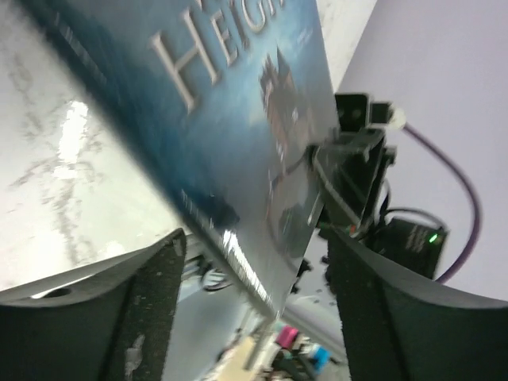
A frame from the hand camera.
| the blue book L/R | Left |
| end effector to the blue book axial | 2.3 cm |
